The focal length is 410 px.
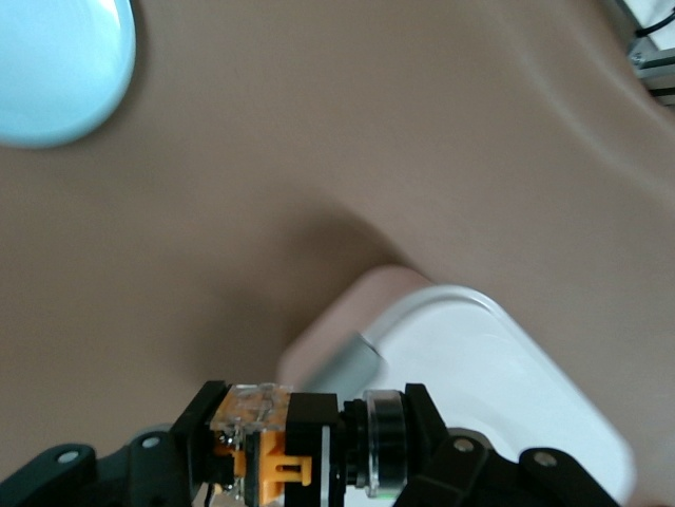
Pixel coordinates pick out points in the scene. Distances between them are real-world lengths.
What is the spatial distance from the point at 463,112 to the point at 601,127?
0.162m

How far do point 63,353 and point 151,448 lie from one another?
379mm

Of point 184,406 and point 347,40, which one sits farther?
point 184,406

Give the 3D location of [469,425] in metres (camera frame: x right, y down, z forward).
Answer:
(0.106, 0.137, 0.334)

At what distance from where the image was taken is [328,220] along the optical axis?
0.418 m

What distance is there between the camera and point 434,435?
0.391ft

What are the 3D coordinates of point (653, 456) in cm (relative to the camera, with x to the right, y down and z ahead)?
(47.4, 30.1, 61.7)

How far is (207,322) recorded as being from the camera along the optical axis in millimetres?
426

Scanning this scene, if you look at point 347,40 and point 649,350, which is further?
point 649,350

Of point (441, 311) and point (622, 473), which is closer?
point (441, 311)

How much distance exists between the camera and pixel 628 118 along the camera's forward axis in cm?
43.8

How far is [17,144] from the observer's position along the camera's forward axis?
34.5 cm

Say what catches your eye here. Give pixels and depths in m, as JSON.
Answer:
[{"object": "white lidded box", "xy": [496, 391], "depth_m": 0.329}]

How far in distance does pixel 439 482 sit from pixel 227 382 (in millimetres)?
399

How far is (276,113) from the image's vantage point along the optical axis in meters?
0.380

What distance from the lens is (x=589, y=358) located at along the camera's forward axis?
0.536m

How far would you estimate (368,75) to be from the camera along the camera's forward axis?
38.4 centimetres

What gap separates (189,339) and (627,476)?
45.1 cm
